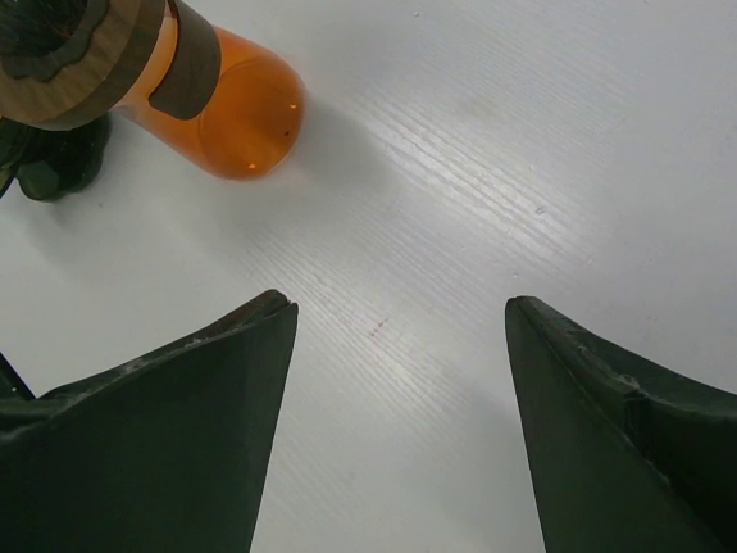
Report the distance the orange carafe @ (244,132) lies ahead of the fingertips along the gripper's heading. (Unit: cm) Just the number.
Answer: 15
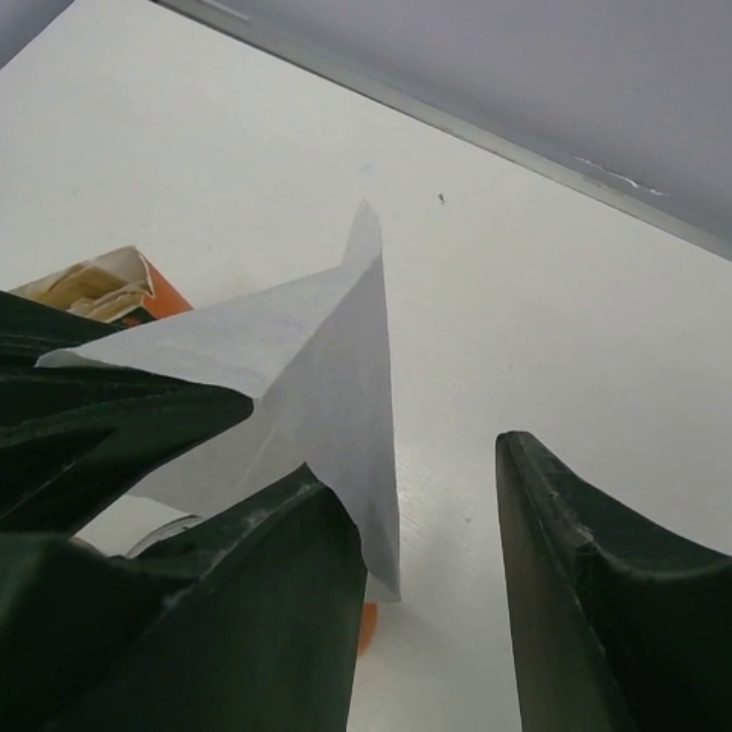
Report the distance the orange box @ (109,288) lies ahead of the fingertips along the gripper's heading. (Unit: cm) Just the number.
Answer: 23
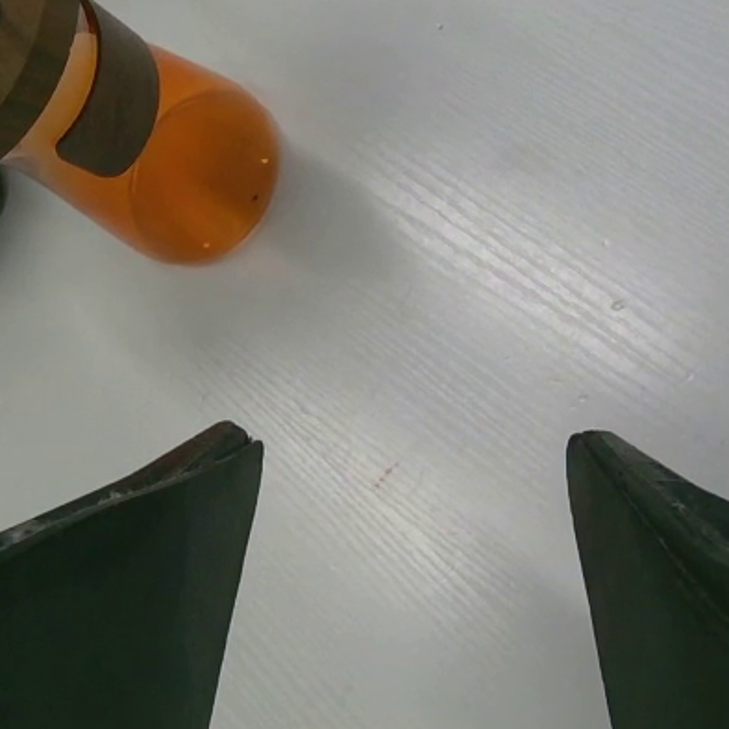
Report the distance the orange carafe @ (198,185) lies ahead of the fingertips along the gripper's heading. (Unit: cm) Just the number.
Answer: 16
